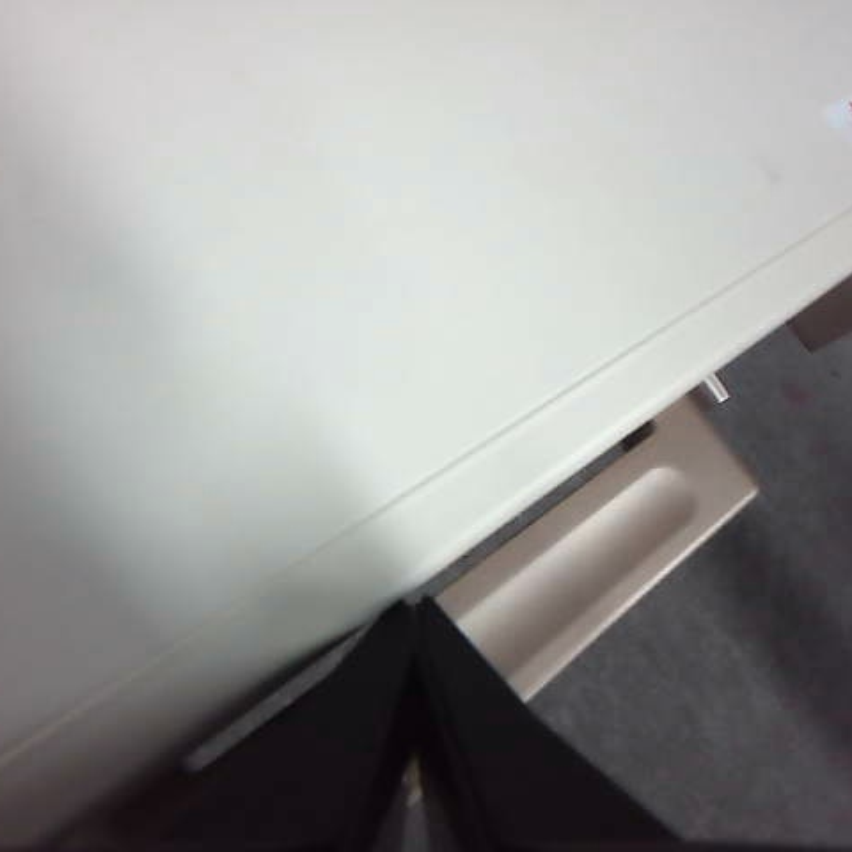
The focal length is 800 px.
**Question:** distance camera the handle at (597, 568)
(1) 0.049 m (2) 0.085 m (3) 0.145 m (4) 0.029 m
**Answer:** 3

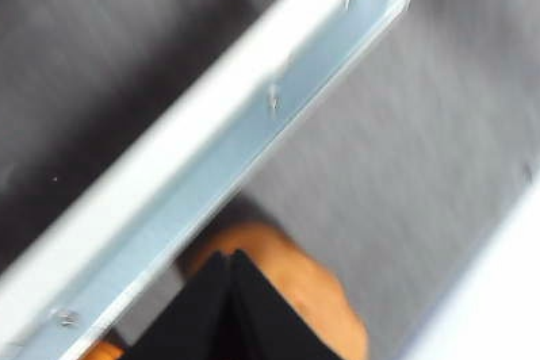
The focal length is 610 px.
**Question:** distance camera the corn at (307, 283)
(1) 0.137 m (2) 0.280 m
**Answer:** 2

